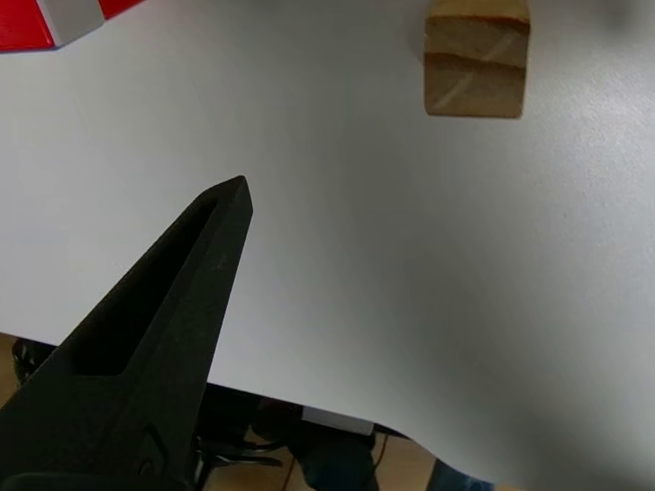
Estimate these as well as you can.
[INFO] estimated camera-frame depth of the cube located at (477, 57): 129 mm
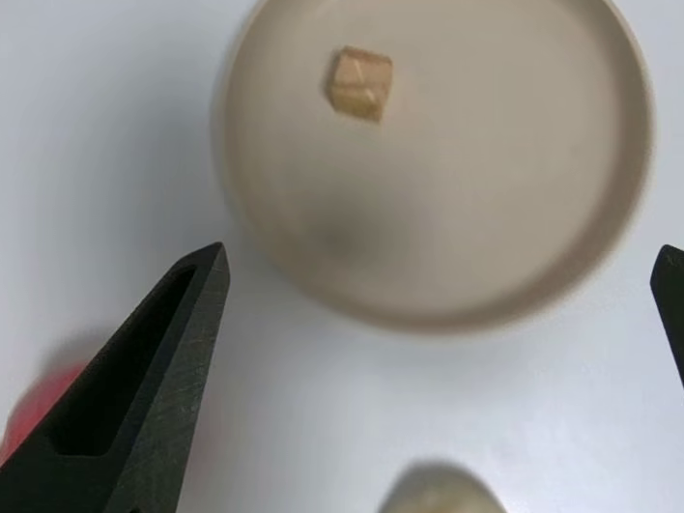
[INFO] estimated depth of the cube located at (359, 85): 324 mm
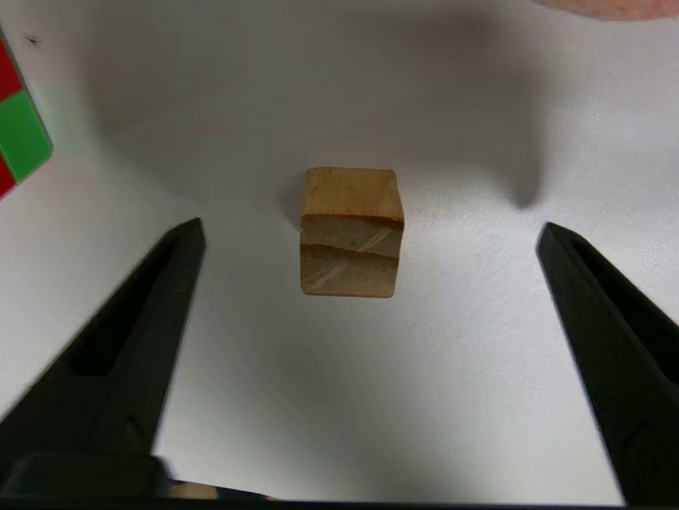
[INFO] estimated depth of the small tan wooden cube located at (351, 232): 106 mm
